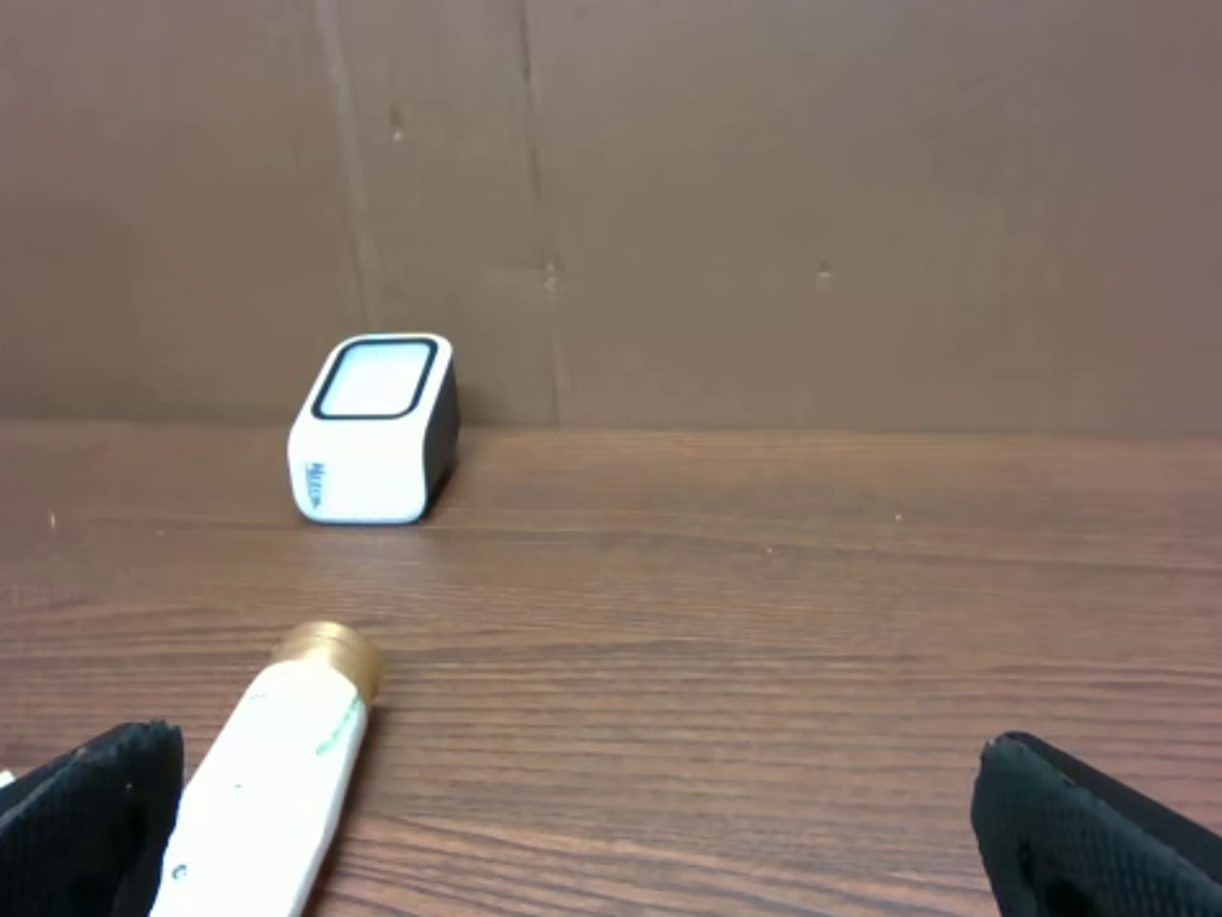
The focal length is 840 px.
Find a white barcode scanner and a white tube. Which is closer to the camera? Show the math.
White barcode scanner: pixel (374, 431), depth ~ 52.2 cm
White tube: pixel (260, 806), depth ~ 29.0 cm
Comparison: 29.0 < 52.2
Closer: white tube
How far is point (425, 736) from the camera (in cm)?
36.3
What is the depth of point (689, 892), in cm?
28.7
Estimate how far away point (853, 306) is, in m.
0.584
